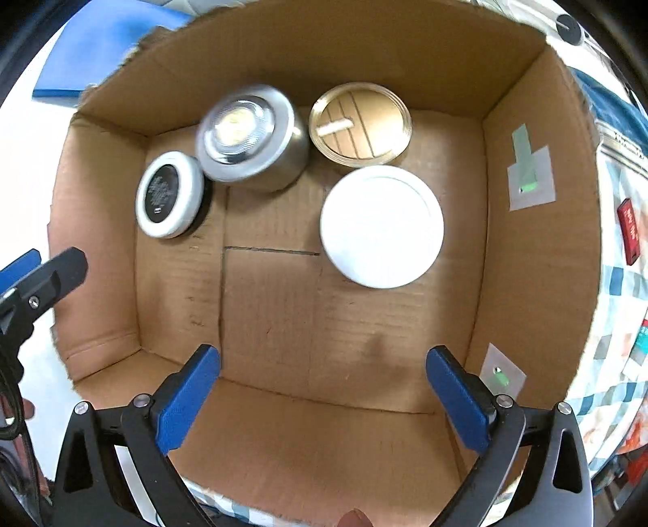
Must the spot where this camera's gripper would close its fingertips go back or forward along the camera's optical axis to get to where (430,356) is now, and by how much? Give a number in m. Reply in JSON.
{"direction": "back", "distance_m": 0.025}

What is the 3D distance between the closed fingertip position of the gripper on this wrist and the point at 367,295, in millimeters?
54

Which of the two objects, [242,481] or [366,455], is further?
[366,455]

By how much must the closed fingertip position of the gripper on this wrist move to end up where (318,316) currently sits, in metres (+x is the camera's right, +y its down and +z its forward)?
(-0.003, -0.007, 0.047)

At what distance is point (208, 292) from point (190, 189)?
0.278 feet

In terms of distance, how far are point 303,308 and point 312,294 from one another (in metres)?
0.012

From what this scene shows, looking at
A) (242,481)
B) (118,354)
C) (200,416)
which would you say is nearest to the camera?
(242,481)

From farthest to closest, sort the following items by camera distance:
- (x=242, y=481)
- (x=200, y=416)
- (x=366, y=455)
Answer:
(x=200, y=416), (x=366, y=455), (x=242, y=481)

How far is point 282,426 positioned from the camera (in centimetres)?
15.6

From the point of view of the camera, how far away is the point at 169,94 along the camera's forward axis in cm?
12.4

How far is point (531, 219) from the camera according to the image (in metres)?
0.093

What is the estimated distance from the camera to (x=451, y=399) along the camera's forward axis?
0.261 feet

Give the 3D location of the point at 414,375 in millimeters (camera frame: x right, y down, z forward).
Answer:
(69, 74, 167)

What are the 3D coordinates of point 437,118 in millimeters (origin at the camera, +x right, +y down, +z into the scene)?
(84, -113, 141)

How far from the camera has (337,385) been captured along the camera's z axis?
0.589 feet

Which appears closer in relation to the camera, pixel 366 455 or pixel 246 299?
pixel 366 455

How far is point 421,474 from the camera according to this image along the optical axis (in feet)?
0.358

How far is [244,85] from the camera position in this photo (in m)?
0.131

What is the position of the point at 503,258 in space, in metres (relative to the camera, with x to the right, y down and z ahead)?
(0.111, -0.011, 0.124)

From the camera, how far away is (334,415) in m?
0.172

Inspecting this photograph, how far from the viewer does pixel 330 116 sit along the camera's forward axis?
0.131 metres

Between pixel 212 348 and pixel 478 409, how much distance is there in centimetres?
11.0

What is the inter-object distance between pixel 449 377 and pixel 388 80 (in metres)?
0.167

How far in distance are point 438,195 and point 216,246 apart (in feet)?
0.557

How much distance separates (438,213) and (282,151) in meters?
0.089

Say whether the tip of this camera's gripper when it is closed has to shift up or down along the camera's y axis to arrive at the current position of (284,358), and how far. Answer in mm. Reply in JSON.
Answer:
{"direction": "down", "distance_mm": 28}
